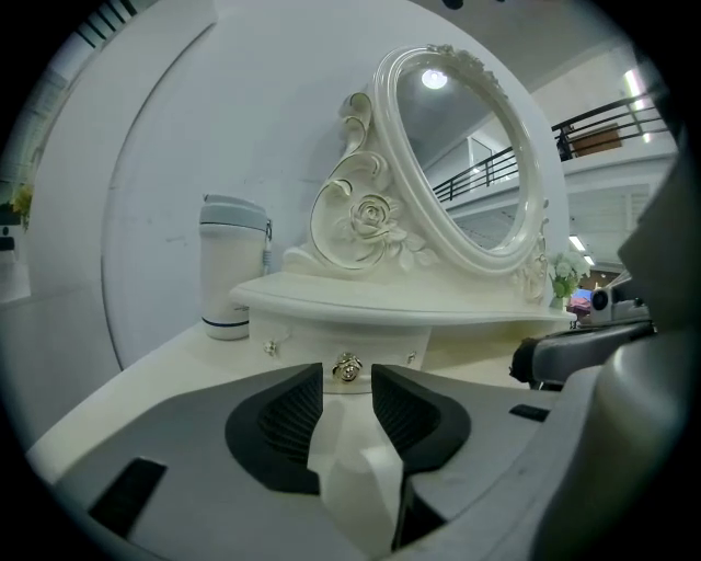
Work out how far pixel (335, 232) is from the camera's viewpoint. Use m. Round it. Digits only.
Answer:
0.23
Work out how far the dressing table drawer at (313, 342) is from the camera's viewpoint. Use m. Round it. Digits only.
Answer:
0.12
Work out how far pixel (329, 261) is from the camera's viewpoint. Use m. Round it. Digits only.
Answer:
0.23
